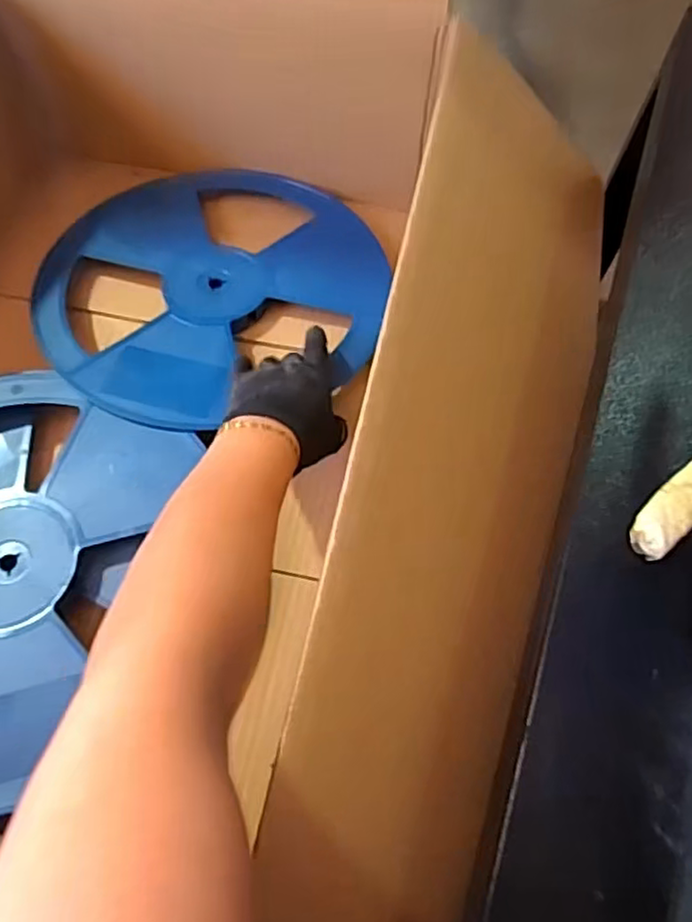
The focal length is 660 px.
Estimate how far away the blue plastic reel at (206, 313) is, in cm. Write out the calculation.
Edges: (31, 300), (387, 300)
Actual span ~ 33.7 cm
Span in the image = 387 - 31 = 356 px
Distance from the camera = focal length * actual span / span in the image = 660 * 33.7 / 356 = 62.5 cm
